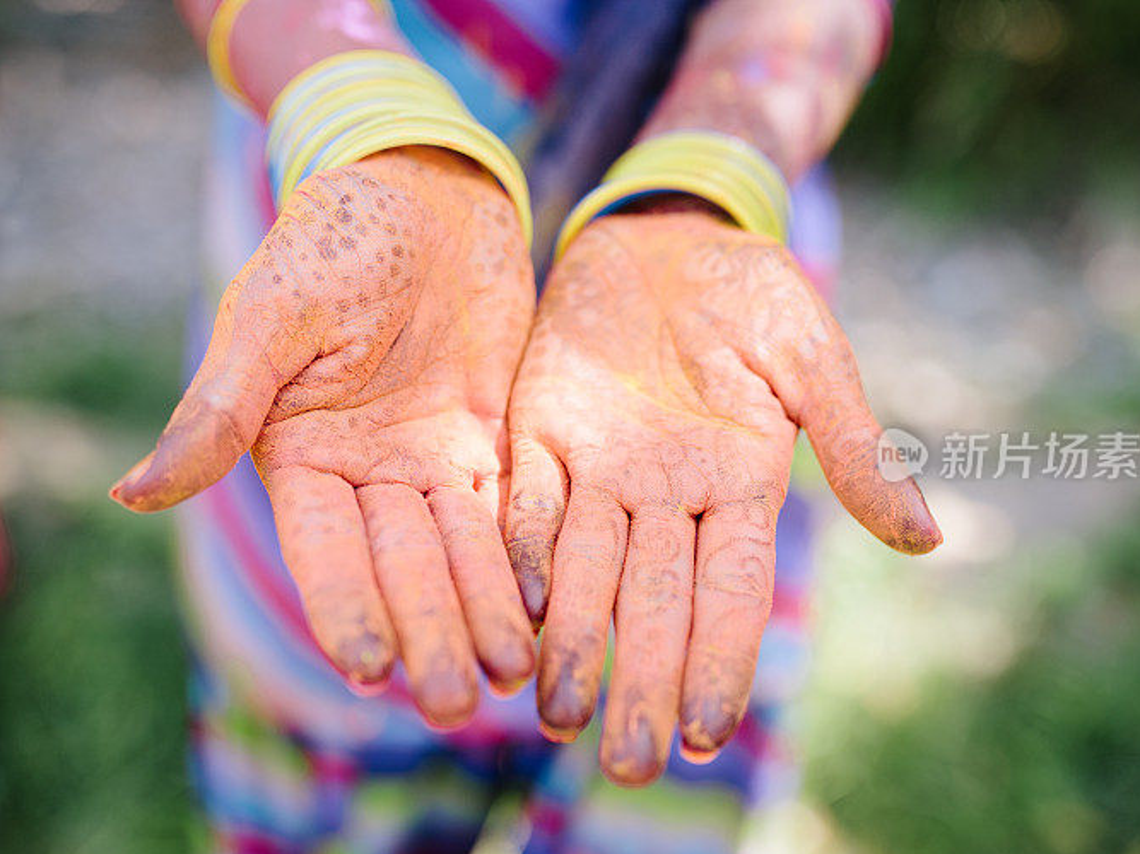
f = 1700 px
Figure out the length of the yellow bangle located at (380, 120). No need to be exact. About 66 millimeters
